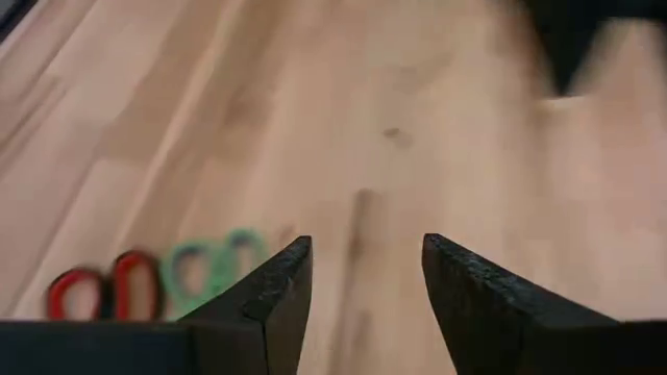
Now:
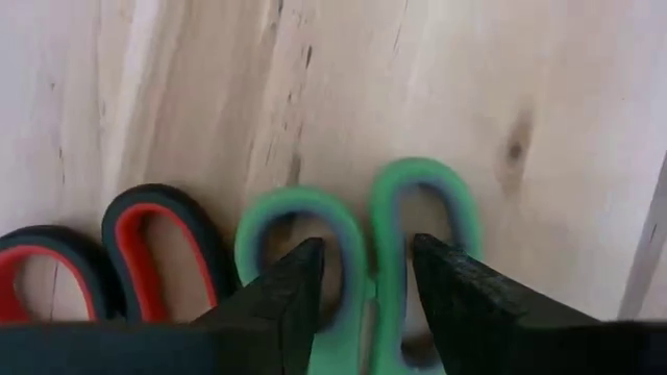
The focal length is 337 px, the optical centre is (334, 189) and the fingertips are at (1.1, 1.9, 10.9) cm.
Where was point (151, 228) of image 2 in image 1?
[132, 270]
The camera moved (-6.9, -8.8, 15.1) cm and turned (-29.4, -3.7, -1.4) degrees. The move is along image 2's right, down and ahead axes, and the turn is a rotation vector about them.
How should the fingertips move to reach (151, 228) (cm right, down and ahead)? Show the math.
In image 1: (132, 270)
Lens distortion: small
With the camera's turn undone = (132, 270) rotated by (29.4, 3.7, 1.4) degrees = (158, 89)
Disparity in y = 89 - 228 = -139 px
Pixels from centre = 89 - 189 = -100 px
Depth = (focal length · move down - pixels from centre · move ahead) / disparity = (337 · (-8.8) - (-100) · 15.1) / (-139) = (-2965.6 - (-1510)) / (-139) = -1455.6 / (-139) = 10.5 cm
Right of the camera = (x - centre x) · depth / focal length = (151 - 334) · 10.5 / 337 = -5.7 cm
Down from the camera = (y - centre y) · depth / focal length = (228 - 189) · 10.5 / 337 = 1.2 cm
From the fingertips = (right, down, depth) - fingertips = (-5.7, 1.2, 10.5) - (1.1, 1.9, 10.9) = (-6.8, -0.7, -0.4) cm
Between the fingers? no
